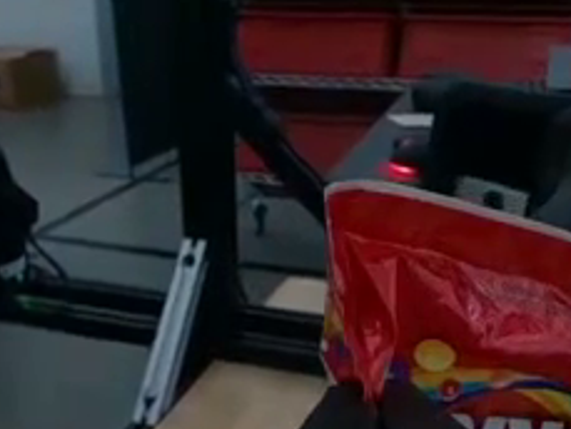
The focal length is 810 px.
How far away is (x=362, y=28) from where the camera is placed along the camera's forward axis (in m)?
2.545

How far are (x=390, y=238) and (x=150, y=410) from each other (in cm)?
51.5

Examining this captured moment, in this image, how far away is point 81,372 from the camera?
2192 mm

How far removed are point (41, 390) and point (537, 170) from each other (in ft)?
6.863

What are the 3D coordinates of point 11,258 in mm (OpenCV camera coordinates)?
(-258, 42, 757)

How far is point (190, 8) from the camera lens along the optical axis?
1.942ft

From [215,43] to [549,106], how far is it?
0.413 meters

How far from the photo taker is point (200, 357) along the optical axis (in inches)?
26.19

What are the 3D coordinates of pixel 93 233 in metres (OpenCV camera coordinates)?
(-0.783, 0.080, 3.291)

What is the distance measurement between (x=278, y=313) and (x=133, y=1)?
3.129 metres

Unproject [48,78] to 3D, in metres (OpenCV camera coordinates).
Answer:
(-1.390, -0.788, 4.790)

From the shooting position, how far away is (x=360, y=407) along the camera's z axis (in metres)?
0.094

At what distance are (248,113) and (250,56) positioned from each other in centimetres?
215.8

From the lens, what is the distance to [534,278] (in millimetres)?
118

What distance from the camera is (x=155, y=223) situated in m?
3.400

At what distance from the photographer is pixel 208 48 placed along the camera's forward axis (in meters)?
0.600

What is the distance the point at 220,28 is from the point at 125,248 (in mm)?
2608

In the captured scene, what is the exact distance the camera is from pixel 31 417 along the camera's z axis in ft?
6.470
